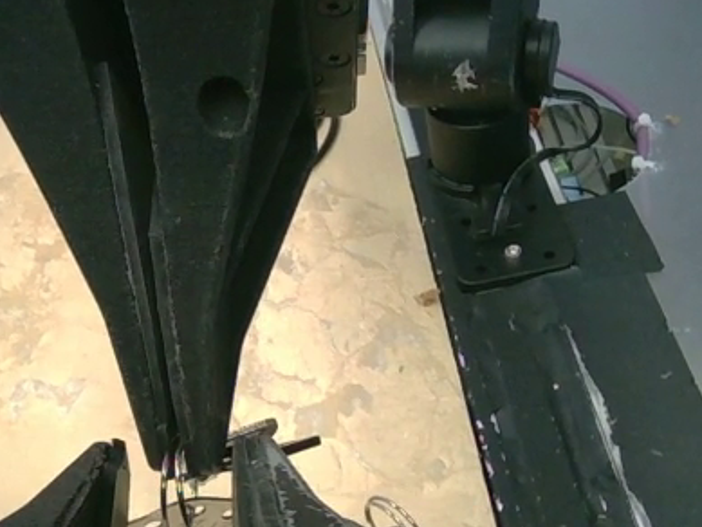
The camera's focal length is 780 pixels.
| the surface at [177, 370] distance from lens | 0.135 meters |
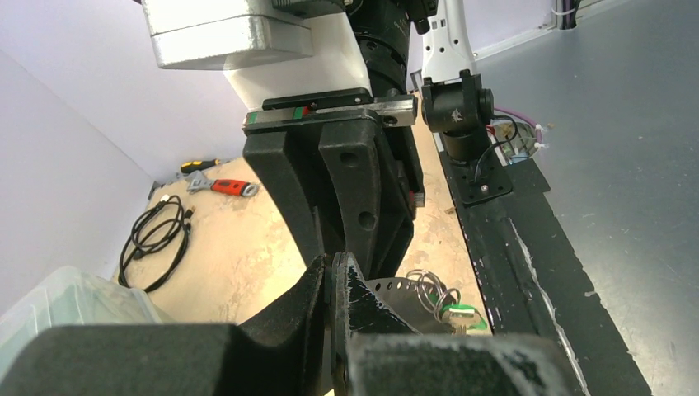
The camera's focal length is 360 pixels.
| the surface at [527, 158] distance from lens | 0.506 meters |
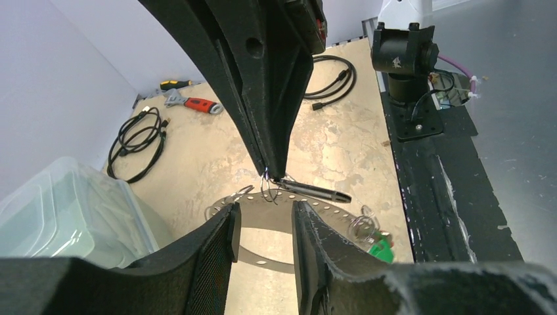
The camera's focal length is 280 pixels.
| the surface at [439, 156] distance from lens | 0.424 meters |
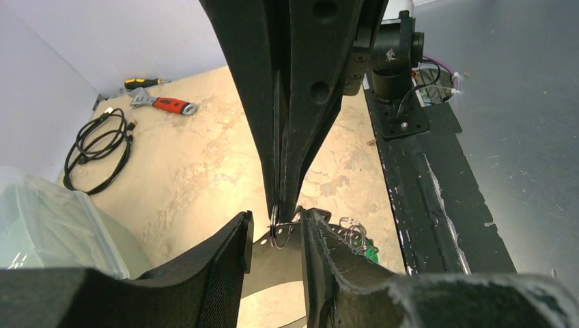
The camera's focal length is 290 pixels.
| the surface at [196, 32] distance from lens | 0.716 meters |
